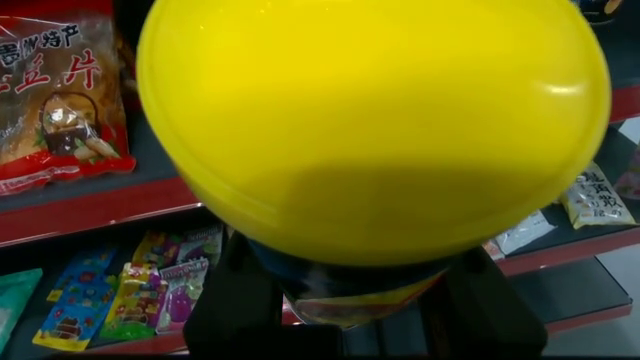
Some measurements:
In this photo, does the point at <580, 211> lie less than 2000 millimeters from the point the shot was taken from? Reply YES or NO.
YES
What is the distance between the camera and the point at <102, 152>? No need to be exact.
372 millimeters
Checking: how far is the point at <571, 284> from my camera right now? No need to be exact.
1040 millimeters
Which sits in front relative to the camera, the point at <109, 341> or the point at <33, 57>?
the point at <33, 57>
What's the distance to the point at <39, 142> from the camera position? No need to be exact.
373 millimeters
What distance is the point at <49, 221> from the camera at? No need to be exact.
373 millimeters
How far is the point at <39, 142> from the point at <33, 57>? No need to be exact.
110 millimeters
